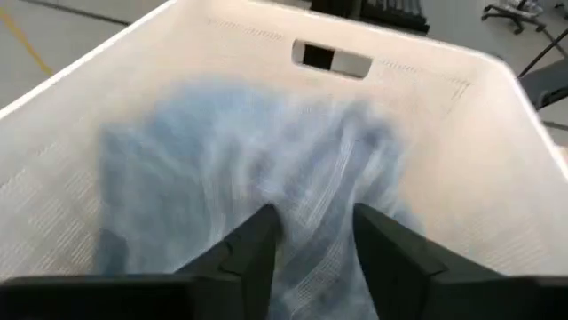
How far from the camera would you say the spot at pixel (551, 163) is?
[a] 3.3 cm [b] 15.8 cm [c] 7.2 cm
b

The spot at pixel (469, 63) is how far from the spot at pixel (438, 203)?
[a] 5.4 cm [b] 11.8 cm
b

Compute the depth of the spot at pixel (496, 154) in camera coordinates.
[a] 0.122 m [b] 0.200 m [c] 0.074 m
b

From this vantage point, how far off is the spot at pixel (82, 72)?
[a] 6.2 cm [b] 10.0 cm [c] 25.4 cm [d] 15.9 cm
d

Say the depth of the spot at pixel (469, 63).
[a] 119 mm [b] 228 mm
b

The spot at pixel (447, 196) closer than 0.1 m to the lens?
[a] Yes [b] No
b

